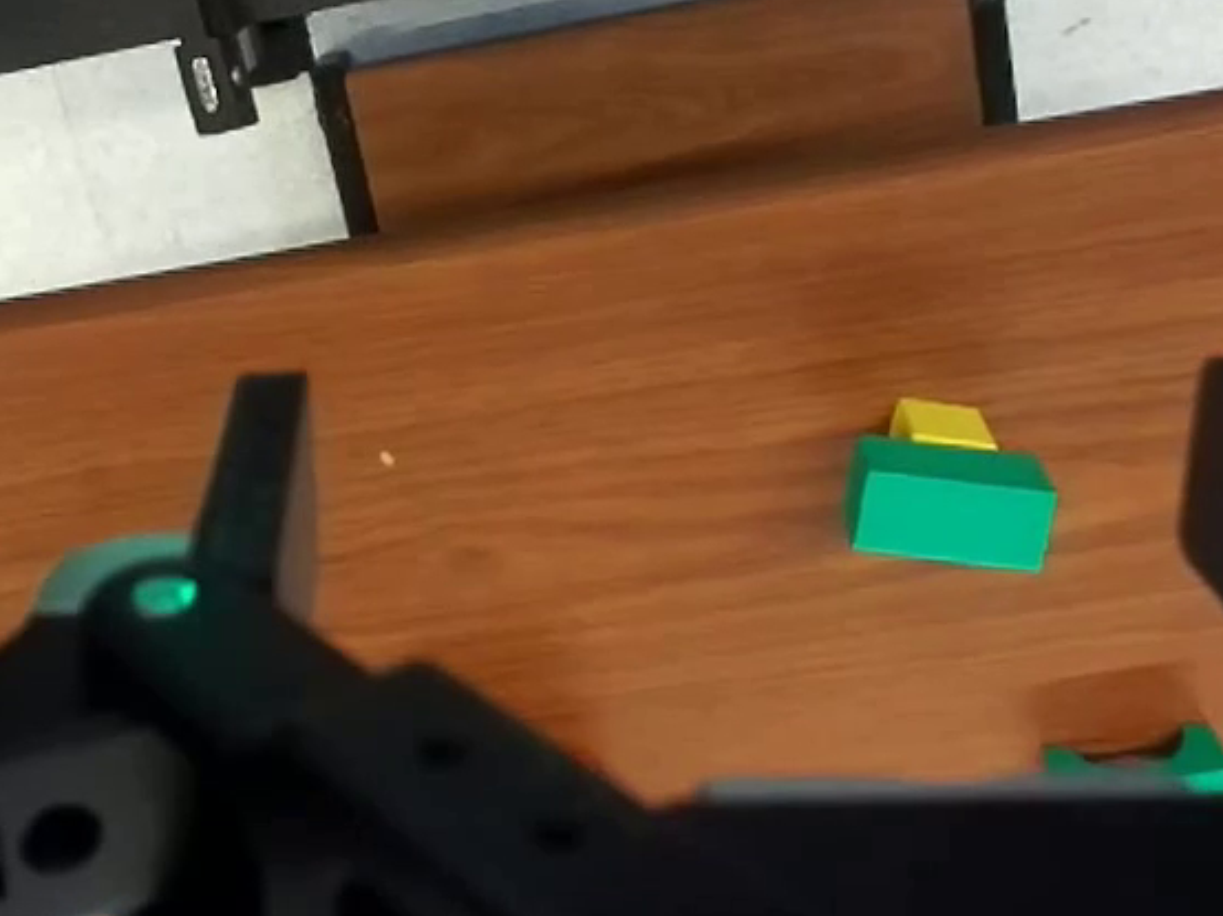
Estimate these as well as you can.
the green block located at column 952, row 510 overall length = 6.4 cm.
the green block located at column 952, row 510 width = 3.6 cm.
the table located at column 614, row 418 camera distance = 58.6 cm.
